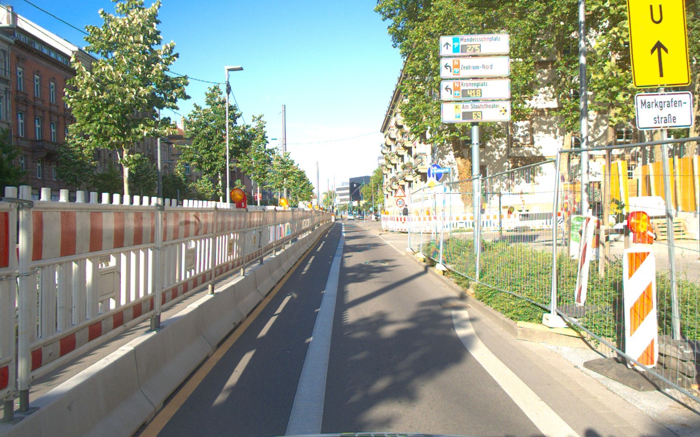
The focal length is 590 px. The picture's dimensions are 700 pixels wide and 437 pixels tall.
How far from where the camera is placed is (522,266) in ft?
33.5

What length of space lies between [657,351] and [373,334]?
3.33 meters

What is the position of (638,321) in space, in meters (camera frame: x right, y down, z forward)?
(2.63, 0.94, 5.47)

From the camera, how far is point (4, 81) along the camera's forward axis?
50.6 metres

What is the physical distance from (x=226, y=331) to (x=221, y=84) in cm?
1674

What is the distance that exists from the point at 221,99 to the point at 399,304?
1449 cm

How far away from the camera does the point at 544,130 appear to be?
41.1m

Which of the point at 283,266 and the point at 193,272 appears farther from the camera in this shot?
the point at 283,266

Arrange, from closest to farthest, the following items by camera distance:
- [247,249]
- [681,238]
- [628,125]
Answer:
1. [247,249]
2. [681,238]
3. [628,125]

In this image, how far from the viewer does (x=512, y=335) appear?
25.0 ft

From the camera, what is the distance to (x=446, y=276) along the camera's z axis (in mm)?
13422

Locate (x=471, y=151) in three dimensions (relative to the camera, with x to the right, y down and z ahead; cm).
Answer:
(681, -357, 3478)

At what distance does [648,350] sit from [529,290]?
3025 mm

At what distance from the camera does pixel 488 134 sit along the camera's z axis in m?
41.1

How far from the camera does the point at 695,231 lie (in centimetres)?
2208

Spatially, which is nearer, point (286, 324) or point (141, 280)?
point (141, 280)

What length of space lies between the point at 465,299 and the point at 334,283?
3.21 m

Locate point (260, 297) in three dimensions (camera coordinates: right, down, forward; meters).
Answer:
(-1.62, 1.34, 9.99)

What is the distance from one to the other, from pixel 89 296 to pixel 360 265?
13.6 meters

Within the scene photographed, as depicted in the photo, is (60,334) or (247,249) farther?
(247,249)

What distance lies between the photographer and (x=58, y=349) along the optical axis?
326cm

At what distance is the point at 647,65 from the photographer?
551 cm

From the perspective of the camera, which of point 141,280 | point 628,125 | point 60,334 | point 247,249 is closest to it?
point 60,334
